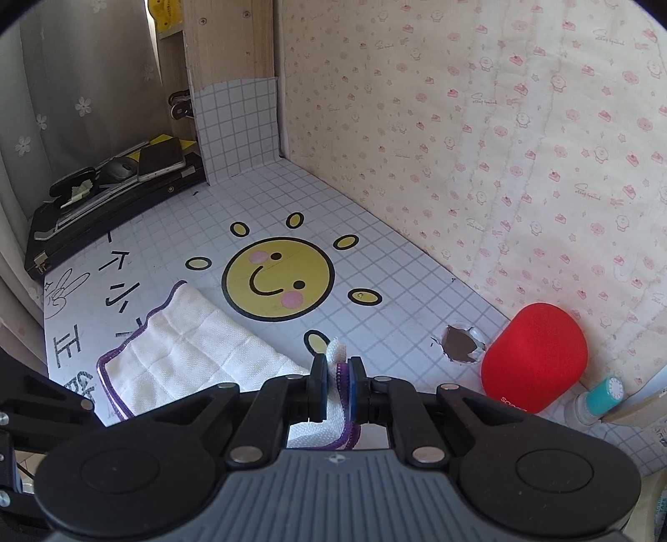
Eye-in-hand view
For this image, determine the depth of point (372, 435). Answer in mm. 222 millimetres.
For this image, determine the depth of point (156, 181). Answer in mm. 393 millimetres.
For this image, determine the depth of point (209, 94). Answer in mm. 344 millimetres.
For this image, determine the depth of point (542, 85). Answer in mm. 151 millimetres.
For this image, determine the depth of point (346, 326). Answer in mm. 289 millimetres.
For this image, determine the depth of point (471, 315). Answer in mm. 301 millimetres.
